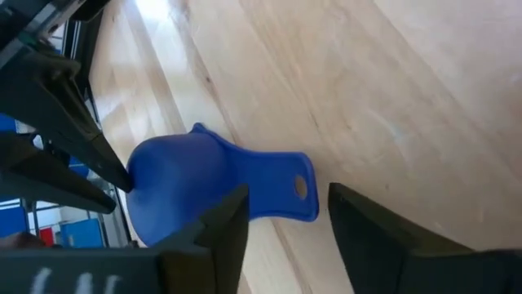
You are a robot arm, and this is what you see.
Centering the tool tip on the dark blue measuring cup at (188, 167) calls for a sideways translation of 5.2 centimeters left.
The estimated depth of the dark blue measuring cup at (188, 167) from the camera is 14.6 centimeters.
